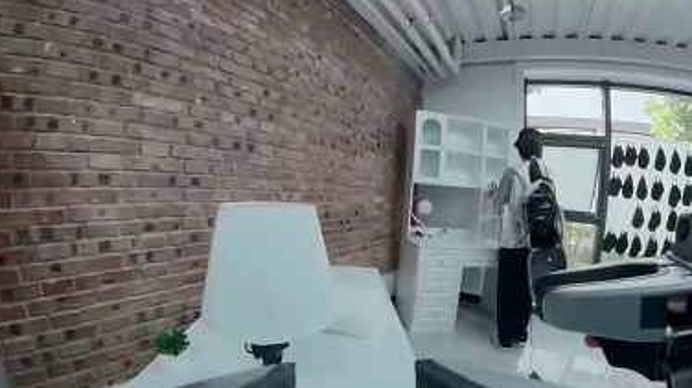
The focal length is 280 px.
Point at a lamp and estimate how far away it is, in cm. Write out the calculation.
Pixel: (267, 276)
Endpoints: (271, 203), (271, 342)
Apparent size = 342 − 203 = 139 px
Actual size ≈ 18.0 cm
Distance from the camera = focal length × actual size / apparent size = 280 × 18.0 / 139 = 36.3 cm
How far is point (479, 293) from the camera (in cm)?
294.7
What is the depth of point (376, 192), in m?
2.38
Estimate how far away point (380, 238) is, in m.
2.53
